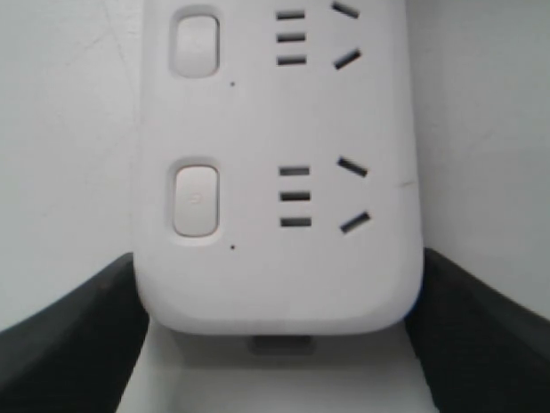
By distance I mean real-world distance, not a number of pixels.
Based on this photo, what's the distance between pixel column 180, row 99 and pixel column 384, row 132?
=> 0.048 meters
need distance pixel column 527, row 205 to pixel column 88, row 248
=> 0.132 meters
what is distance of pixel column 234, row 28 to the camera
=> 0.104 meters
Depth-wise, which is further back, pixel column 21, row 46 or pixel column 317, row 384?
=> Pixel column 21, row 46
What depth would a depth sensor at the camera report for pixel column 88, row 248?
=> 0.137 meters
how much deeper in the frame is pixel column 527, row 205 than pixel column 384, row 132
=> 0.032 meters
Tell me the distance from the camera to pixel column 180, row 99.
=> 0.102 meters
